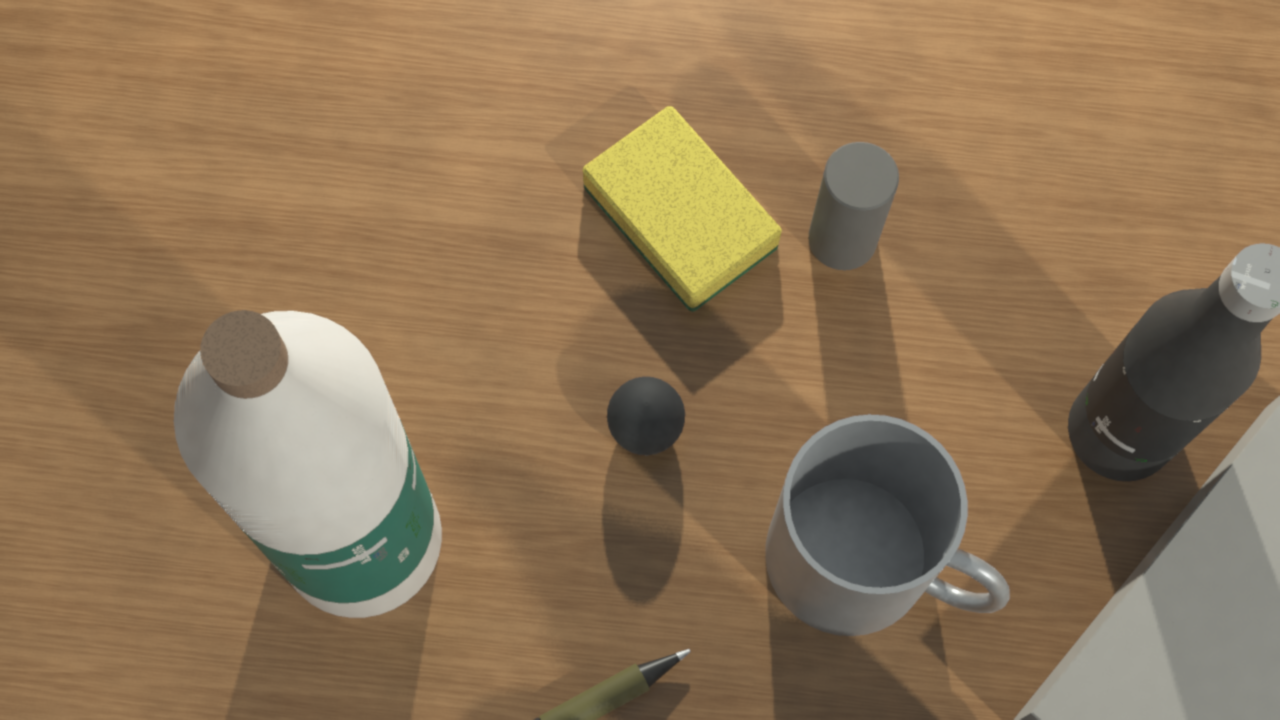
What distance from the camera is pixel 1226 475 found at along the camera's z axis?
2.964 ft

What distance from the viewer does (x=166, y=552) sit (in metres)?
0.941

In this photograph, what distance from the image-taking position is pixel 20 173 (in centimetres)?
101.3

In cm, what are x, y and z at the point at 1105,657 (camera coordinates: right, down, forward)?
(23.3, 14.9, 87.2)

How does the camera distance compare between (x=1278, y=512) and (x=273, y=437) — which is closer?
(x=273, y=437)

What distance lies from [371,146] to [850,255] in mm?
287

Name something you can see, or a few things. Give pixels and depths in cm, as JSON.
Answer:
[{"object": "cylinder", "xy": [852, 205], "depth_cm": 91.6}, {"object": "ball", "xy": [646, 415], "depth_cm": 92.4}]

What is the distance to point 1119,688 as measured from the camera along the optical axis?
34.15 inches

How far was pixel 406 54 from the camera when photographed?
104.0 centimetres

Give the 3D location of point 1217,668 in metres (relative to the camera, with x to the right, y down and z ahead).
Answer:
(0.289, 0.154, 0.871)

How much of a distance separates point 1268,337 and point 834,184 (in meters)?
0.274

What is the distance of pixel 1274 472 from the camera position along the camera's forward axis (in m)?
0.904

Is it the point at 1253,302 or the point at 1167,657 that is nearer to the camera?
the point at 1253,302

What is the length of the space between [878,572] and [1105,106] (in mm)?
318

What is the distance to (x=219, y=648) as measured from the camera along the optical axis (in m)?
0.924

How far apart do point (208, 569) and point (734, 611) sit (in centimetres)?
28.4

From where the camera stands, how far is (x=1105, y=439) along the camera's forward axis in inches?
36.11

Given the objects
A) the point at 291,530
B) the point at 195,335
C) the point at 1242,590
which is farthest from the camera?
the point at 195,335
